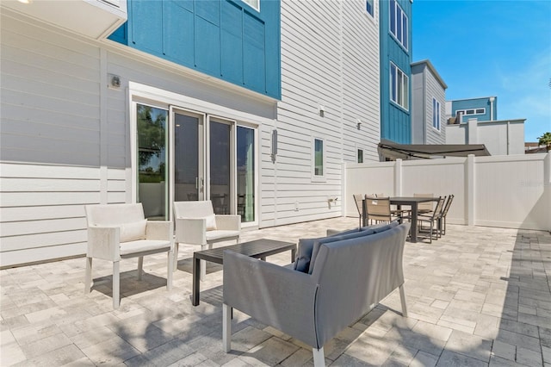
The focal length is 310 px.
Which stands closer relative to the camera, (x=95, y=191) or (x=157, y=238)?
(x=157, y=238)

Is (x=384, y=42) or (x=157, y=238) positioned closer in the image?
(x=157, y=238)

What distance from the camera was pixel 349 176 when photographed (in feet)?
33.6

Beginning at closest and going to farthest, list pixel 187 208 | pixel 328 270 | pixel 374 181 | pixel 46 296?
pixel 328 270 → pixel 46 296 → pixel 187 208 → pixel 374 181

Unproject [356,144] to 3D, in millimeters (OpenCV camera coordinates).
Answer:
(2890, -1392, 10930)

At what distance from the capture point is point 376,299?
2031 millimetres

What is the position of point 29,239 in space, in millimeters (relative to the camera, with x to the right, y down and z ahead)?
(-3196, 733, 4000)

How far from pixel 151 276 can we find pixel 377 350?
2.61 metres

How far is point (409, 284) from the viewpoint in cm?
327

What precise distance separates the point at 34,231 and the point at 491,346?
198 inches

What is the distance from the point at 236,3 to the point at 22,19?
3.68 m

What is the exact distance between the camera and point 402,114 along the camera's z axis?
1404 cm

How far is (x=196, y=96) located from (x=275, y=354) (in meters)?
5.01

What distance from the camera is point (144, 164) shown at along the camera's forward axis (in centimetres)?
511

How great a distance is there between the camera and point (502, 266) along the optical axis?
397 cm

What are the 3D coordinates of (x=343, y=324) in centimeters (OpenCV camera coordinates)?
(38, 78, 171)

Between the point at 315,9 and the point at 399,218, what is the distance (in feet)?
20.9

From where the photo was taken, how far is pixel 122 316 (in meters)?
2.46

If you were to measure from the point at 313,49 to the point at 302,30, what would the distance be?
655mm

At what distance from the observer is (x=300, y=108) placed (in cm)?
836

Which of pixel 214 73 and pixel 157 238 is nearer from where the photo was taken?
pixel 157 238

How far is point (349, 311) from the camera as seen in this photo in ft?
5.76

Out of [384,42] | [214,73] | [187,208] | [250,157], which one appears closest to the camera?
[187,208]
